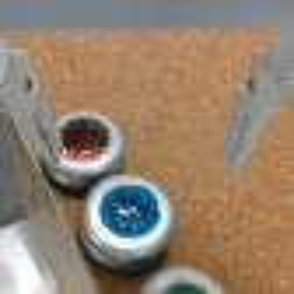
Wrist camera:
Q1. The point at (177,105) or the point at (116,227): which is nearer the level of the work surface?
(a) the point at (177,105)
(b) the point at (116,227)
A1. a

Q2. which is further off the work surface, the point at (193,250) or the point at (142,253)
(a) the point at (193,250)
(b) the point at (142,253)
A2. b

